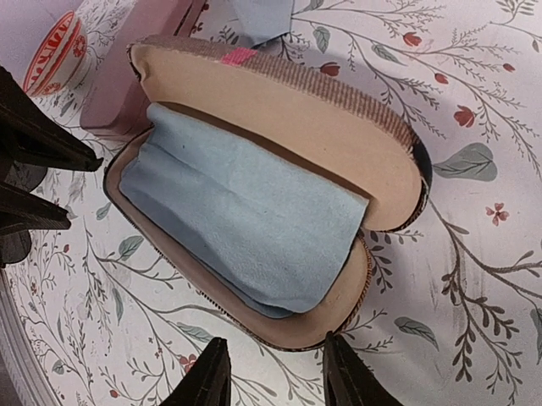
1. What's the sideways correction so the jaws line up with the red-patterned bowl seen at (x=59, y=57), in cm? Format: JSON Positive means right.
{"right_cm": -21.6}
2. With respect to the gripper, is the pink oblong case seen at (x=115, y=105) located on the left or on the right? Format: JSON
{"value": "left"}
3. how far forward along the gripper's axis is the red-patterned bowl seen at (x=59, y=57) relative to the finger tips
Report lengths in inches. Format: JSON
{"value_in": 7.6}
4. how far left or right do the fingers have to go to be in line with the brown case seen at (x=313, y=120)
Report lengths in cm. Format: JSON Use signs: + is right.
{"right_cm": 1.3}
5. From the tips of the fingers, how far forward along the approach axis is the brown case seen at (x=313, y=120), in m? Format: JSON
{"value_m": 0.039}
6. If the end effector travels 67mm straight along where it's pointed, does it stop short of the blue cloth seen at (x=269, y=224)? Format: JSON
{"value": false}
